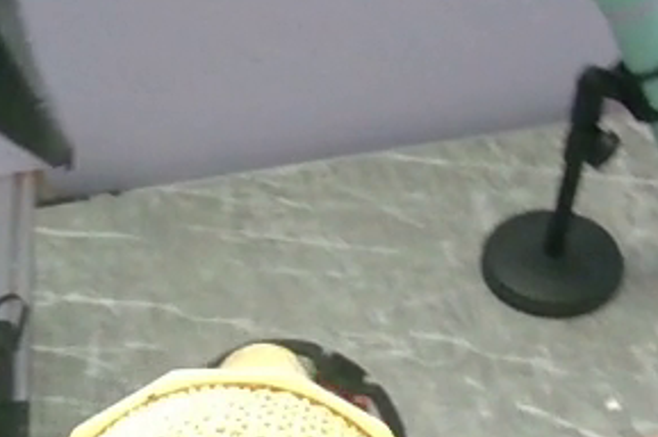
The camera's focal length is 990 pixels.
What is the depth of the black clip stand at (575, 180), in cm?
76.5
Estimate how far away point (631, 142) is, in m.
0.92
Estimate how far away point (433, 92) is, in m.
0.95
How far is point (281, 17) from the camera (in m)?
0.86
